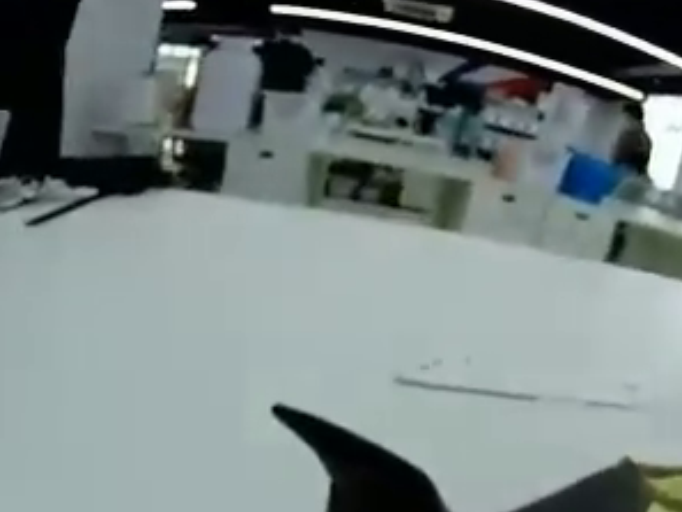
pixel (504, 361) range from camera (metres) = 0.5
pixel (549, 67) → pixel (504, 361) length (metres) = 6.1
depth difference (pixel (549, 67) farther than pixel (531, 152)) (metres) = 3.2
pixel (386, 382) depth (from camera) (metres) = 0.4
additional distance pixel (377, 97) beyond pixel (540, 228) (metres) = 3.3
pixel (634, 276) range from camera (metres) = 0.9
